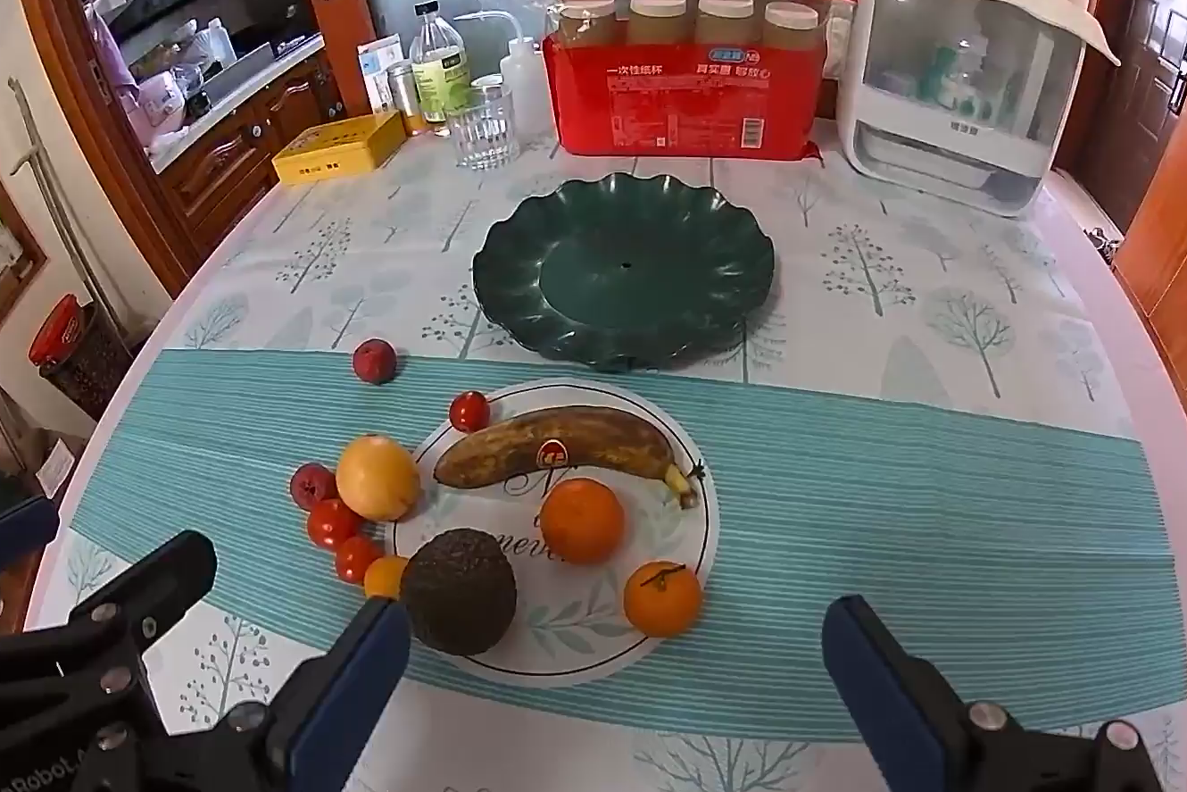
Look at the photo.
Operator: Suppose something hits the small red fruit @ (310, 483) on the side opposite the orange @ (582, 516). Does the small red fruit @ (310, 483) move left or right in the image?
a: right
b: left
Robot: a
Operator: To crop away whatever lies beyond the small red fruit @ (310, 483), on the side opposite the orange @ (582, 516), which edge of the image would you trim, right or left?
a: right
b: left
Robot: b
